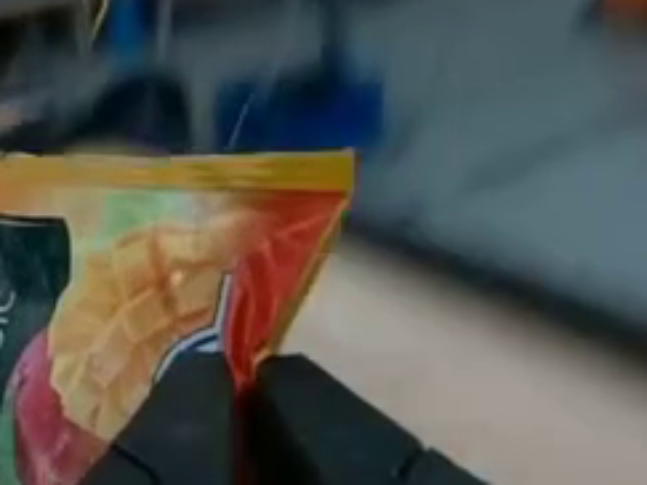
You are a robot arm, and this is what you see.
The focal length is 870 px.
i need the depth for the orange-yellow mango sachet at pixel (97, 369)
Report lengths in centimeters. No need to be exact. It's 12 cm away.
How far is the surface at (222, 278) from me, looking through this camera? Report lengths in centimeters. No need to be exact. Maybe 11 cm.
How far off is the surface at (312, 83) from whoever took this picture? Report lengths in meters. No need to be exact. Looks like 2.97 m.
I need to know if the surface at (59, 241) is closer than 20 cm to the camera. Yes
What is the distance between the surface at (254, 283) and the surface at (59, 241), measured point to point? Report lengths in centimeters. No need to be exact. The distance is about 3 cm.
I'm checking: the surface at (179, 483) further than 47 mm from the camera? Yes
